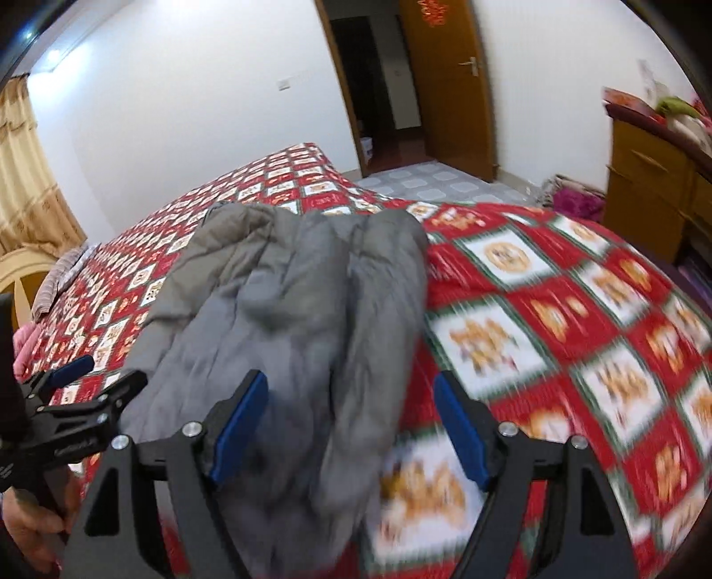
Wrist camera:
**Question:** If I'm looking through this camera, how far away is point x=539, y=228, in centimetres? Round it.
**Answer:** About 28 centimetres

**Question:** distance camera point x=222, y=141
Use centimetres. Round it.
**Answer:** About 177 centimetres

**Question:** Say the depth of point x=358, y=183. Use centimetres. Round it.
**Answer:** About 224 centimetres

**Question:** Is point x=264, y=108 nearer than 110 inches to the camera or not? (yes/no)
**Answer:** Yes

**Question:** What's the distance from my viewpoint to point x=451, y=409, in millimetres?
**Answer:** About 90 millimetres

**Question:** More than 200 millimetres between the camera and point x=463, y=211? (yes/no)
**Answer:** Yes

